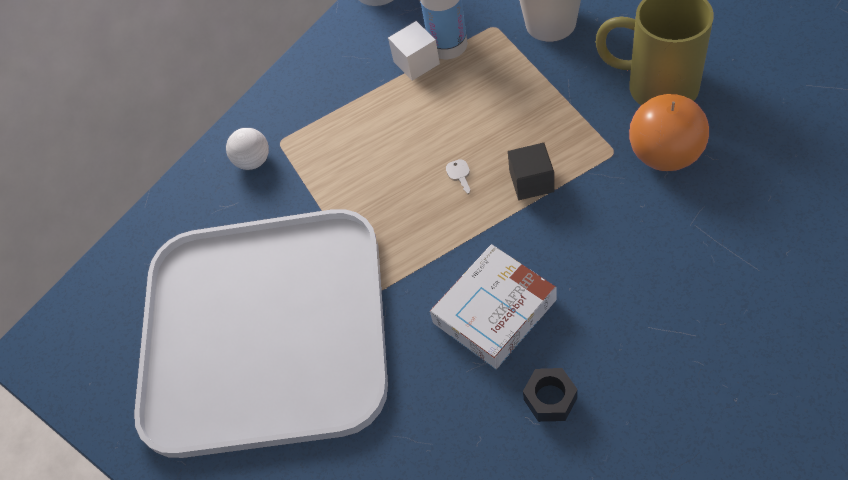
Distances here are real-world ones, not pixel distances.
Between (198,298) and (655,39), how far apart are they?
0.487 meters

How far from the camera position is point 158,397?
0.773 meters

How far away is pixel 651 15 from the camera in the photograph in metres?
0.839

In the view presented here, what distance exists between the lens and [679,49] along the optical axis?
2.594ft

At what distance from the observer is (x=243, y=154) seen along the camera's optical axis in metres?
0.868

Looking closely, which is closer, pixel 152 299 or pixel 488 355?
pixel 488 355

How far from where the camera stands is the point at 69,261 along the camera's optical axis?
124.8cm

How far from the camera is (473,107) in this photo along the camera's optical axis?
902 mm

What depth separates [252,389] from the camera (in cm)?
76.5

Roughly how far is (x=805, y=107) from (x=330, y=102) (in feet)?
1.579

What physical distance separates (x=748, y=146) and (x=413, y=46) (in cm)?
35.0

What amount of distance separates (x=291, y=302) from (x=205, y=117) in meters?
0.629

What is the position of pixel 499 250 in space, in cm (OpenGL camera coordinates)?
(6.8, -0.9, -77.9)

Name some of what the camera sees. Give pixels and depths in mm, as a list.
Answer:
- key [459,173]: 856 mm
- ball [247,148]: 867 mm

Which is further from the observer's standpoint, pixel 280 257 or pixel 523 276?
pixel 280 257

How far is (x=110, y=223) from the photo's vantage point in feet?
4.200

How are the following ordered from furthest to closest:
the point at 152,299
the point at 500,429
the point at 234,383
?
1. the point at 152,299
2. the point at 234,383
3. the point at 500,429

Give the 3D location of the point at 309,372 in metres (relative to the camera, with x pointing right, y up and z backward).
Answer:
(-0.101, -0.117, -0.766)
